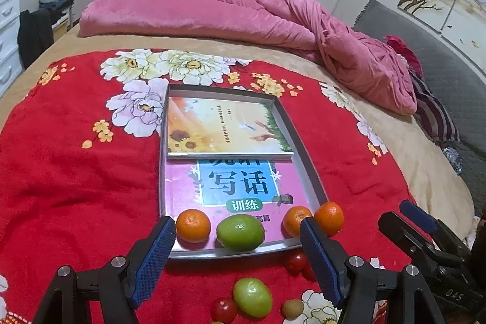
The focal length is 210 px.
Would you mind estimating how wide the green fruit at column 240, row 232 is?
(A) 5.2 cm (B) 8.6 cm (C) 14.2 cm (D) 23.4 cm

(A)

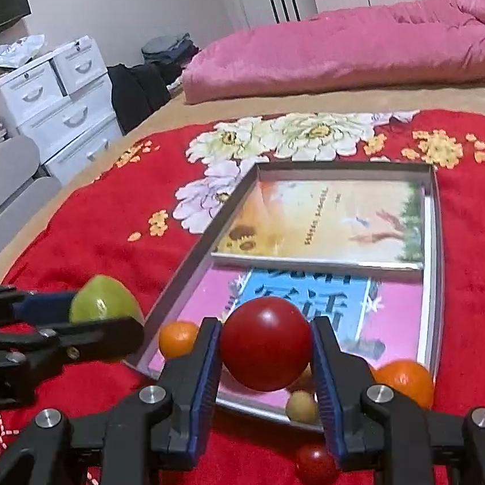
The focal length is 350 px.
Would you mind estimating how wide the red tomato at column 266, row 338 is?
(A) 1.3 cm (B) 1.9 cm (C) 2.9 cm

(C)

